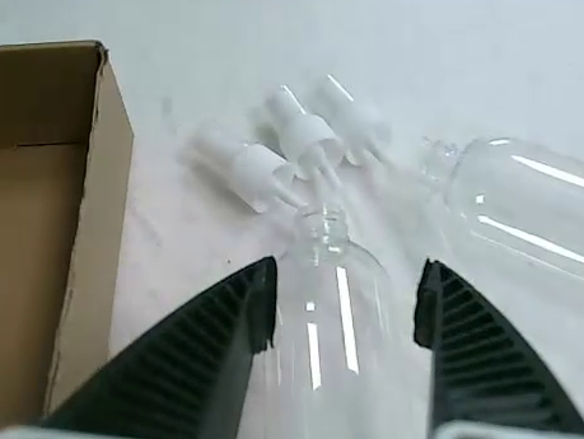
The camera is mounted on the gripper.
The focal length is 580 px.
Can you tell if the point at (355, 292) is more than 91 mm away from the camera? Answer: Yes.
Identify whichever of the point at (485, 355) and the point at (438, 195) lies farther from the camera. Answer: The point at (438, 195).
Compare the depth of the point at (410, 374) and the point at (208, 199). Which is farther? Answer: The point at (208, 199).
